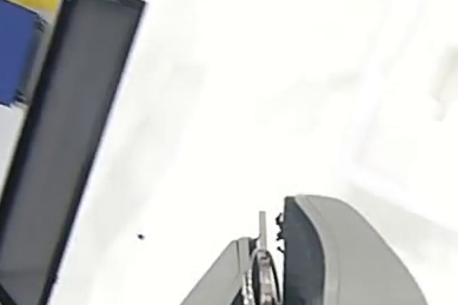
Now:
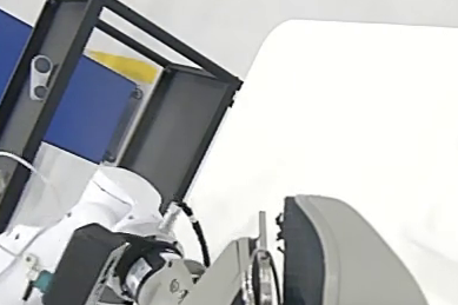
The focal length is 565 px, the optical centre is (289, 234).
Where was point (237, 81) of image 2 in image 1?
[140, 3]
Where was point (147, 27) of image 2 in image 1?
out of view
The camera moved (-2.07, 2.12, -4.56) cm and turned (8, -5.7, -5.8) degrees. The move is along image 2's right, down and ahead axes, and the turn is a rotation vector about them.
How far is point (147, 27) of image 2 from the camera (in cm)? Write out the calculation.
Match in image 1: out of view, so can't triangulate
Depth ≈ 110.2 cm
